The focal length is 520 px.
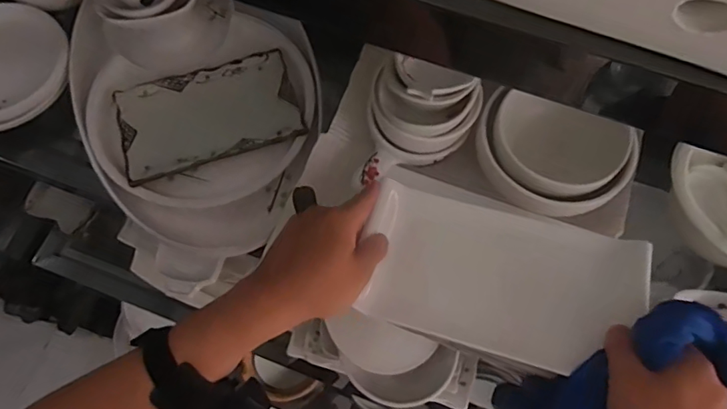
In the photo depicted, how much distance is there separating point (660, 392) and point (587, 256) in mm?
129

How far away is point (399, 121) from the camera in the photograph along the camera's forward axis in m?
0.50

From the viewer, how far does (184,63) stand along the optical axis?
0.65 m

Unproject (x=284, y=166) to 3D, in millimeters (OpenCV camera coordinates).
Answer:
(-89, -43, 590)

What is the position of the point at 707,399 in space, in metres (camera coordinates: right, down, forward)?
(0.229, 0.130, 0.346)

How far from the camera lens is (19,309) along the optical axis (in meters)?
1.41

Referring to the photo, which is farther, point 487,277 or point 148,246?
point 148,246

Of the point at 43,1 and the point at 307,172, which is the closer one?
the point at 307,172

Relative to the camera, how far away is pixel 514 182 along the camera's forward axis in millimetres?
521

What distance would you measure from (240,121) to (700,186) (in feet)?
1.60

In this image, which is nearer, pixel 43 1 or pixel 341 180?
pixel 341 180

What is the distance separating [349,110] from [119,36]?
299 mm

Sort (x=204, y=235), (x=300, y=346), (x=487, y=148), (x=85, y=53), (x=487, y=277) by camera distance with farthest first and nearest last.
1. (x=300, y=346)
2. (x=85, y=53)
3. (x=204, y=235)
4. (x=487, y=148)
5. (x=487, y=277)

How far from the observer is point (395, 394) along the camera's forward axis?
0.77 m

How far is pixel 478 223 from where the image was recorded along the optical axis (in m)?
0.47

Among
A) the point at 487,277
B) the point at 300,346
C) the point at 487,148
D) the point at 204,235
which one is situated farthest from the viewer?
the point at 300,346

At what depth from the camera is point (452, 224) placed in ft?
1.55

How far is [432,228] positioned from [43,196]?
0.74 meters

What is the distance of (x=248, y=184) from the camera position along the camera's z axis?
22.84 inches

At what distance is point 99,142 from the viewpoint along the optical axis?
58.9 centimetres

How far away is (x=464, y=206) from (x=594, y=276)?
0.12 meters

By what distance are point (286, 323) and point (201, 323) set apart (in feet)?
0.22

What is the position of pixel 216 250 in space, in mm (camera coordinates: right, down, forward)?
(-164, 51, 579)
